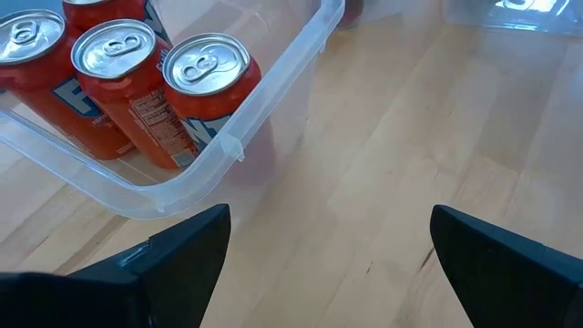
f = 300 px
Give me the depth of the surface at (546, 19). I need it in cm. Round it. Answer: 38 centimetres
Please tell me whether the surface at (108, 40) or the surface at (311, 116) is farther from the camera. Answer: the surface at (311, 116)
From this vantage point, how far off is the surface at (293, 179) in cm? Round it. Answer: 28 centimetres
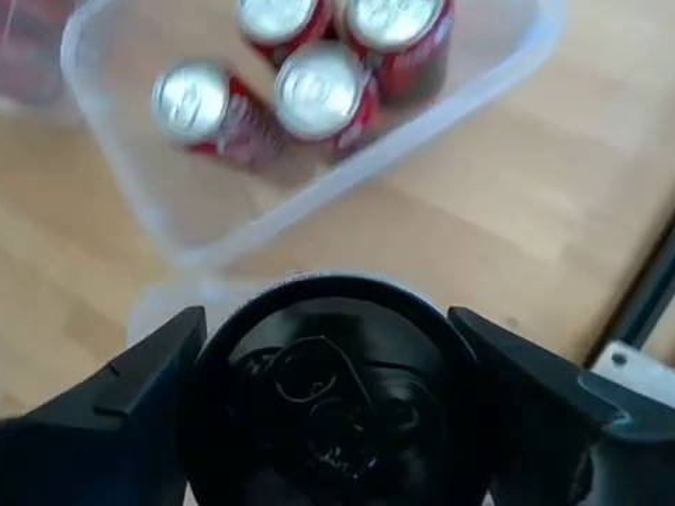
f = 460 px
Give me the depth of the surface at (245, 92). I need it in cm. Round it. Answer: 30 centimetres
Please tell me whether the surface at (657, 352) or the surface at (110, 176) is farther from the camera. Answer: the surface at (110, 176)
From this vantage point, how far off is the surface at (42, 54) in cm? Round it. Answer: 41 centimetres
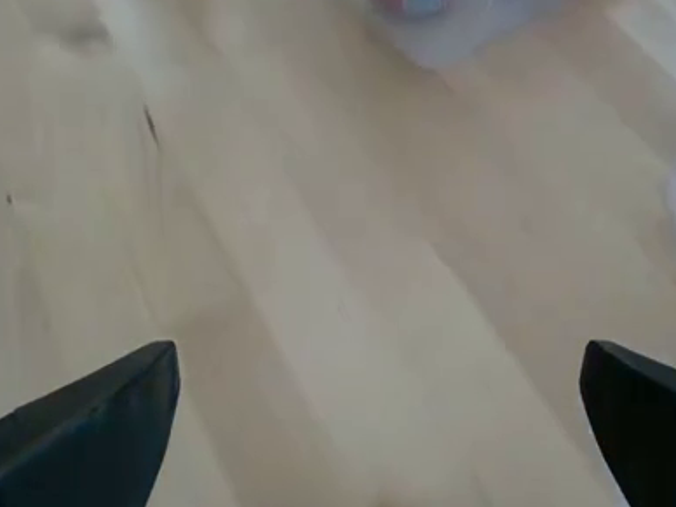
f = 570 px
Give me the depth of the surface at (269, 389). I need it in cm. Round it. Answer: 26 centimetres
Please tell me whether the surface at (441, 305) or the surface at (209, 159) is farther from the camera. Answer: the surface at (209, 159)
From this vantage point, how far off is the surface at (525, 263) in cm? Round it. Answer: 29 centimetres
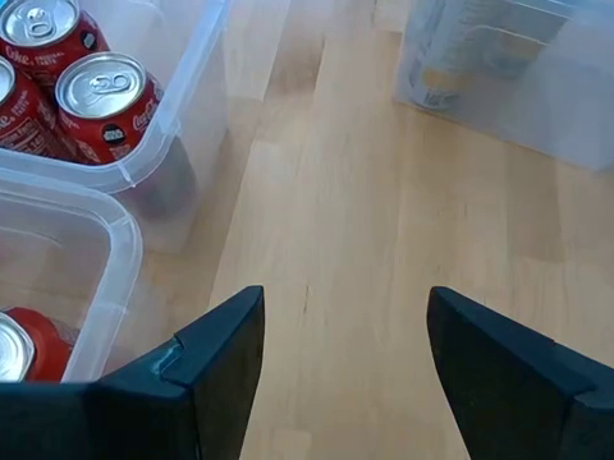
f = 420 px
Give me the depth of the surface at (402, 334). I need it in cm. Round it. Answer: 32 centimetres
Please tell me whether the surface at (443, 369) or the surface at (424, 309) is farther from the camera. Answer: the surface at (424, 309)
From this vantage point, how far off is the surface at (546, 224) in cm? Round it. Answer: 36 centimetres
